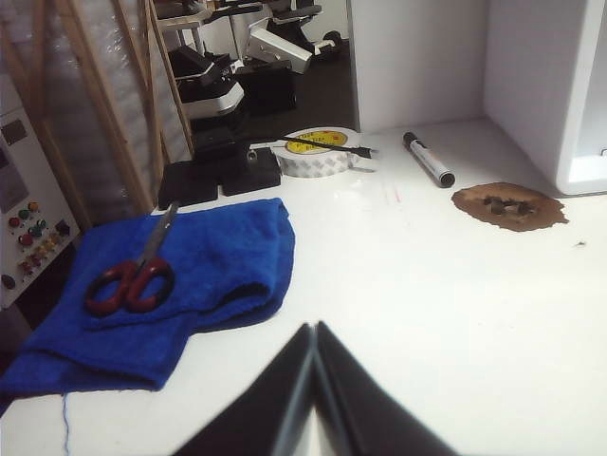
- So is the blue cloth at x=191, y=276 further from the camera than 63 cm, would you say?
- No.
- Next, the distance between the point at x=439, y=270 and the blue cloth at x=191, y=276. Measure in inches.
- The distance from the point at x=439, y=270 to the blue cloth at x=191, y=276 is 8.7 in.
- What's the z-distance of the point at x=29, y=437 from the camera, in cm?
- Looking through the camera, the point at x=29, y=437 is about 29.7 cm away.
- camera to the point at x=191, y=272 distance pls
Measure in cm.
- The estimated depth of the point at x=191, y=272 from the camera is 39.5 cm.
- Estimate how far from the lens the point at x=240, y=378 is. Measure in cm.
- Looking through the camera, the point at x=240, y=378 is about 31.4 cm away.
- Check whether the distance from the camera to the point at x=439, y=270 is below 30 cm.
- No.
